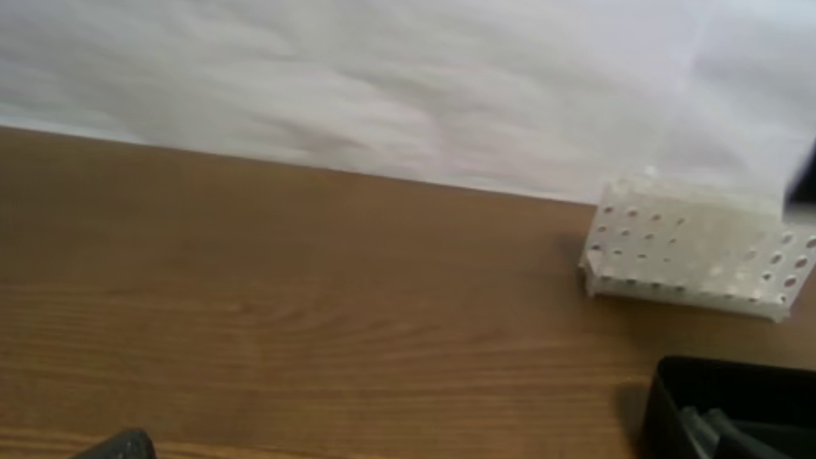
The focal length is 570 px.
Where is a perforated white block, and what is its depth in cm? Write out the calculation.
Location: (691, 245)
Opposite edges: (588, 231), (815, 263)
Size in the image = √((815 - 588)² + (263 - 231)²) = 229 px
Physical size ≈ 19.4 cm
Depth = focal length × physical size / size in the image = 570 × 19.4 / 229 = 48.3 cm
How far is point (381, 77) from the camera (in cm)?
57.7
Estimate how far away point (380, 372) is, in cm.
36.4
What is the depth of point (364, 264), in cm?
47.1
